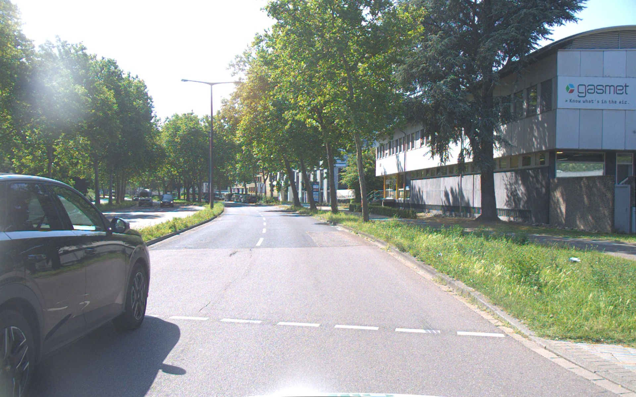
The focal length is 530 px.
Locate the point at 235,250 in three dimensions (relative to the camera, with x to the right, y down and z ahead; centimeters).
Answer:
(-242, 145, 1468)

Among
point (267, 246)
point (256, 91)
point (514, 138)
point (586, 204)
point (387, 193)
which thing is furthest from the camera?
point (387, 193)

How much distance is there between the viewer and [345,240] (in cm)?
1710

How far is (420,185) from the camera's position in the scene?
5022 centimetres

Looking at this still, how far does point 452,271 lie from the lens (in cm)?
932

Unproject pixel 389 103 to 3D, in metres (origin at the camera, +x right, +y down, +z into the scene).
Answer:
(2.85, -3.78, 22.97)

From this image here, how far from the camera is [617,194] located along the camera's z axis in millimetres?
23723

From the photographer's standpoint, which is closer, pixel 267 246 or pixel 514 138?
pixel 267 246

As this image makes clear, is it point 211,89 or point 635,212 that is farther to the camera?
point 211,89

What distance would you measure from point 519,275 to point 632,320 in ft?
6.90

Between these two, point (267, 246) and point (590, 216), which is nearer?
point (267, 246)

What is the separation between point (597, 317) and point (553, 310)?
18.6 inches

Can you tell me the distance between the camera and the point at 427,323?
6.39m

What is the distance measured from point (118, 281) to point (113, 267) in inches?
8.5

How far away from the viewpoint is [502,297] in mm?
7116

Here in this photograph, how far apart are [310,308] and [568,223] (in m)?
22.9

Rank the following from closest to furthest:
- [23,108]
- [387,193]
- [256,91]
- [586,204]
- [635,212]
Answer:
[635,212]
[586,204]
[256,91]
[23,108]
[387,193]

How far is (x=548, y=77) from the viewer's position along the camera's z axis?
27.4 meters

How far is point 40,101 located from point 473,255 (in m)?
34.9

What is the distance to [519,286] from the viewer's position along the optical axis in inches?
294

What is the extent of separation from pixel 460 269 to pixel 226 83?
42.0m

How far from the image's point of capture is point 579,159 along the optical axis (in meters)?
28.4

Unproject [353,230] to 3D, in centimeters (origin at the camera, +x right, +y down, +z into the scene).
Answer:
(124, 138, 2194)
